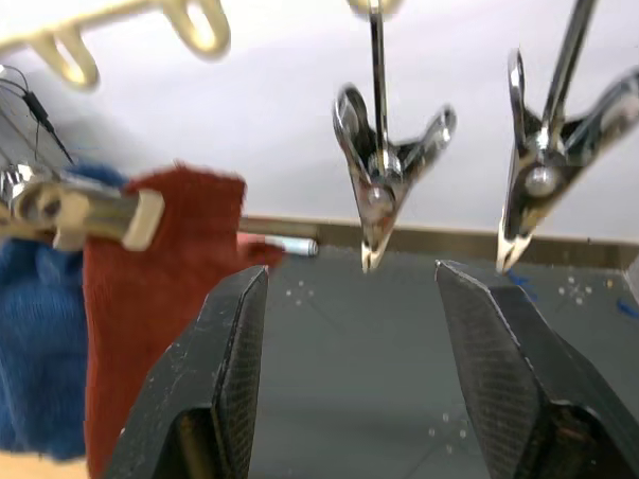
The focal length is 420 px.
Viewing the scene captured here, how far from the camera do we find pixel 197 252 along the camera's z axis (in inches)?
5.88

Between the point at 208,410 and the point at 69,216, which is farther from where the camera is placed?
the point at 69,216

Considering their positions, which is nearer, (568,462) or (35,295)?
(568,462)

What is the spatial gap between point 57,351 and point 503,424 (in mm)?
144

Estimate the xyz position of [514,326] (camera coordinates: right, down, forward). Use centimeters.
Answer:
(3.2, 1.5, 7.0)

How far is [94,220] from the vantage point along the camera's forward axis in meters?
0.125

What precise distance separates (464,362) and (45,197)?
0.386ft

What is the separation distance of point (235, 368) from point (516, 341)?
46 millimetres

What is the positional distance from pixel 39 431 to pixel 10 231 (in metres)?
0.084

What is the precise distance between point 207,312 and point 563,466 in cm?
6.1

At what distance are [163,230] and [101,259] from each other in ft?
0.069

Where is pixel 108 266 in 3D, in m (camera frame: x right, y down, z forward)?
(-0.067, 0.009, 0.133)

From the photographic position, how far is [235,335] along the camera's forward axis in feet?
0.233

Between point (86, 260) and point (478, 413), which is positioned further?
point (86, 260)

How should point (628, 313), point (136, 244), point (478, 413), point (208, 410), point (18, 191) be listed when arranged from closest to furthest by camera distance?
point (208, 410) → point (478, 413) → point (18, 191) → point (136, 244) → point (628, 313)

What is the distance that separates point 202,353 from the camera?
0.067 m

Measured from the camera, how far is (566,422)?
60mm

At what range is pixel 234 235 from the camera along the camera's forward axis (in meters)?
0.158

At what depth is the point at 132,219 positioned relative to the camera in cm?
13.1

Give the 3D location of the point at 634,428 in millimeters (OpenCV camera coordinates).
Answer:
(43, 26, 58)

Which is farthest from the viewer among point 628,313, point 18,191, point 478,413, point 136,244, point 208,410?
point 628,313

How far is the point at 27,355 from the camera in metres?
0.144

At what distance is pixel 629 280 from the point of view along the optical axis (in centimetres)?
99.1
